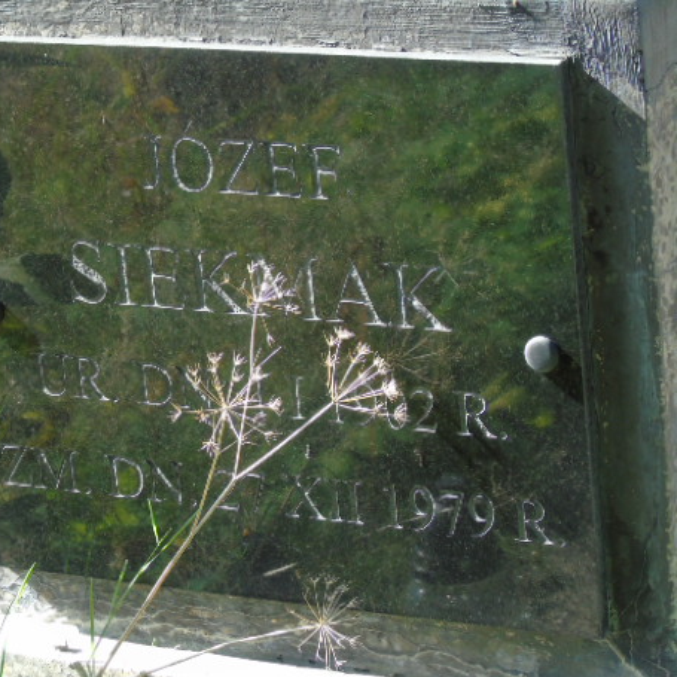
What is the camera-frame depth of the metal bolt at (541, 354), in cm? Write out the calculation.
Edge pixels: (541, 334), (541, 374)
True size parallel to the image plane ≈ 2.7 cm
Size in the image = 374 - 334 = 40 px
Focal length ≈ 3890 px
Distance from the camera = focal length × true size / size in the image = 3890 × 2.7 / 40 = 262.6 cm
